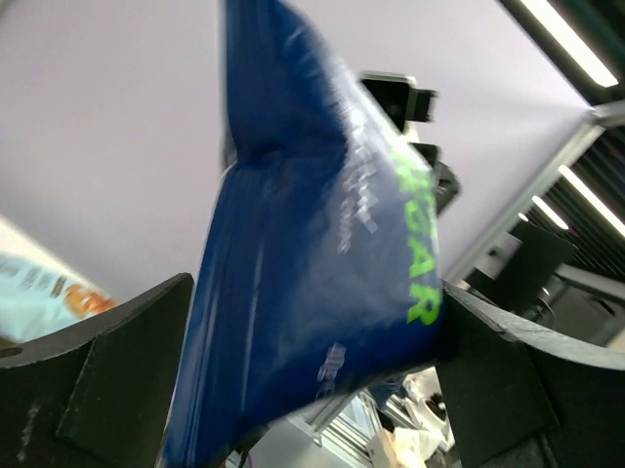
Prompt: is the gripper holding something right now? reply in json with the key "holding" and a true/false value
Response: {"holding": true}

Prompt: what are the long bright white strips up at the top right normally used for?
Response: lighting up the room

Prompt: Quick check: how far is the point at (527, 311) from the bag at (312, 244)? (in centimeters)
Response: Roughly 88.0 cm.

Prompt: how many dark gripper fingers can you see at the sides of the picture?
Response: two

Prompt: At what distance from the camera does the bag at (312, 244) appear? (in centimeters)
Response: Roughly 8.9 cm.

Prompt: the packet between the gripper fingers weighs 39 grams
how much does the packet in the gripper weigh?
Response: 39 grams

